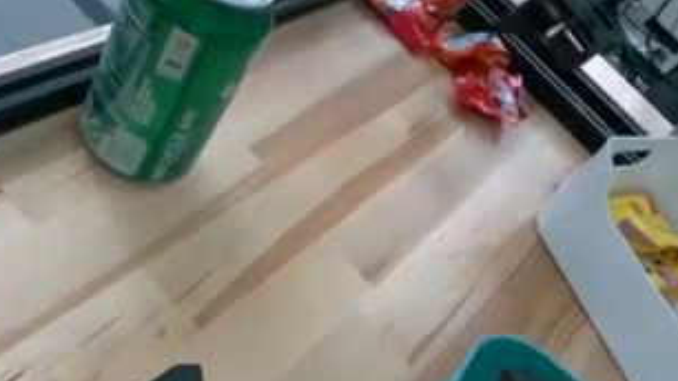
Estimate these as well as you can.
Question: Could you figure out which of the spot at pixel column 539, row 233 and the spot at pixel column 198, row 326 is farther away? Use a full sentence.
Answer: For the spot at pixel column 539, row 233 versus the spot at pixel column 198, row 326, the deeper object is the spot at pixel column 539, row 233.

Question: What depth does the camera see the spot at pixel column 114, row 78 at? A rough figure will do. Use a full sentence.
Answer: From where the picture was taken, the spot at pixel column 114, row 78 is about 34 cm away.

Question: Quick one: depth of the spot at pixel column 453, row 340? A rough figure will do. Use a full sentence.
Answer: The spot at pixel column 453, row 340 has a depth from the camera of 43 cm.

Question: From this vantage point, how far off is the spot at pixel column 158, row 260? A rough figure will do. Use a full sentence.
Answer: Relative to the camera, the spot at pixel column 158, row 260 sits at a depth of 36 cm.

Question: Let me know whether the spot at pixel column 147, row 322 is farther from the camera than 70 cm.
Answer: no

Question: distance the spot at pixel column 147, row 322 and the spot at pixel column 114, row 78
A rough figure will do. Use a full sentence.
Answer: The distance separating the spot at pixel column 147, row 322 and the spot at pixel column 114, row 78 is roughly 12 cm.

